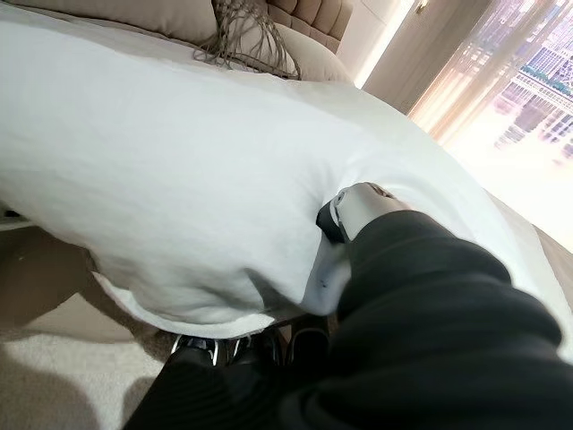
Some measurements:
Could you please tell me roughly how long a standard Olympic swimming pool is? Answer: 50 metres
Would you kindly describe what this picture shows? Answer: A gripper with a black ribbed sleeve reaches onto a white sheet on a bed, with pillows and a padded headboard behind it and a bright curtained window to the right.
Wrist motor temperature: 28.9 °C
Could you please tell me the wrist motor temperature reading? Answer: The wrist motor temperature is 28.9 °C.
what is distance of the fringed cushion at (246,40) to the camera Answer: 90.6 centimeters.
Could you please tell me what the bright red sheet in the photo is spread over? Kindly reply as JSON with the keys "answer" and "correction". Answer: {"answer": "a bed", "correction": "The sheet is white, not bright red."}
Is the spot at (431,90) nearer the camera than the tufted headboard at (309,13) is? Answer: No.
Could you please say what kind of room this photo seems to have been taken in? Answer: A bedroom
